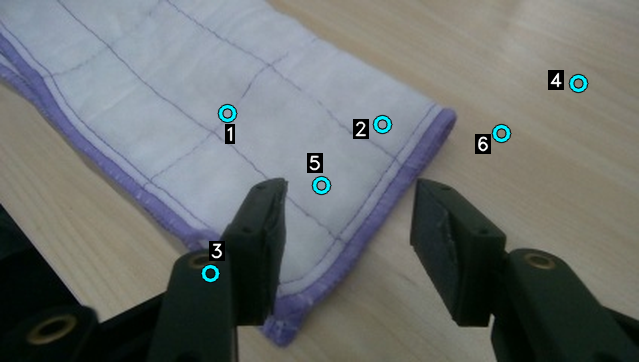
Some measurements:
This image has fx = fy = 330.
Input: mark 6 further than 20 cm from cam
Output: no
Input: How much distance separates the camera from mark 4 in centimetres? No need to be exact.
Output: 17 cm
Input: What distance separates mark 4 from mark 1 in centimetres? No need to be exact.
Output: 19 cm
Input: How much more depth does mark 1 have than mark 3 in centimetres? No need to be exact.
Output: 12 cm
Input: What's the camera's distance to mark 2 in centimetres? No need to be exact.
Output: 17 cm
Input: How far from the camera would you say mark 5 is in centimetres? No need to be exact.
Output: 16 cm
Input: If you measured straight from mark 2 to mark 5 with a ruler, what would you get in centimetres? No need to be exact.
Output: 5 cm
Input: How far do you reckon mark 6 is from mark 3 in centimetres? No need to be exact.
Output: 16 cm
